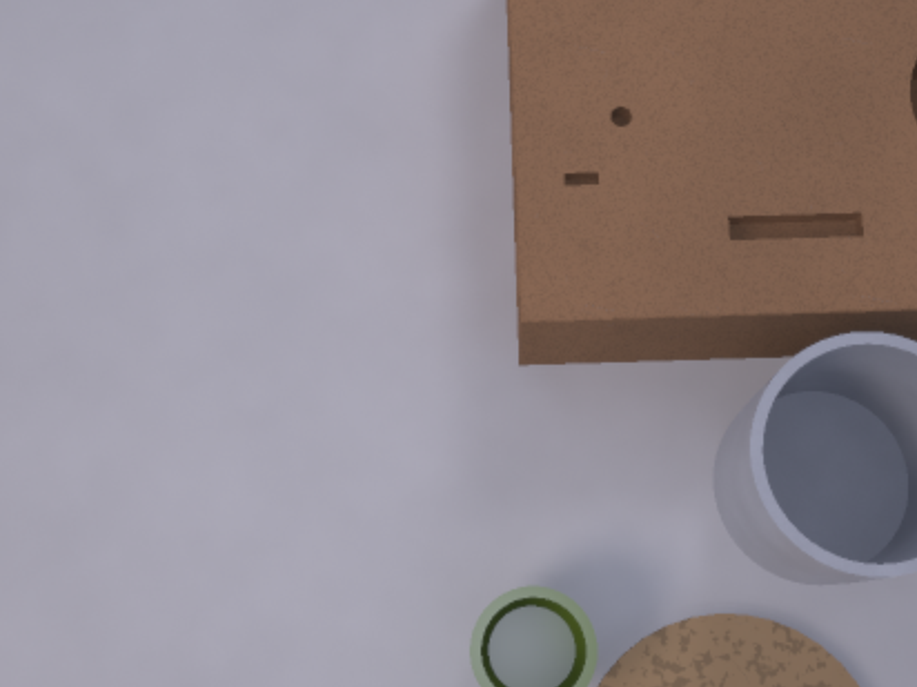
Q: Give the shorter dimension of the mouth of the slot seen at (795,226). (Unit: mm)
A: 8
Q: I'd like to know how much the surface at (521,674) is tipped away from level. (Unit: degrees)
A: 0
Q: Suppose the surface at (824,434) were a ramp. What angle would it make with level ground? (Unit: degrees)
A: 0
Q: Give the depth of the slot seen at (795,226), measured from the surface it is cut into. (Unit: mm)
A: 8
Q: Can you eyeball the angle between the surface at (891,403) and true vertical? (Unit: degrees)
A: 1
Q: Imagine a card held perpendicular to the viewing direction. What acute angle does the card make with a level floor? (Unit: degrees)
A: 12
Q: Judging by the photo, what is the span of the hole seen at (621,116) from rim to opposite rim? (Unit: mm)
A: 7
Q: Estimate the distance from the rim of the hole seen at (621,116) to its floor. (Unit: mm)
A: 8
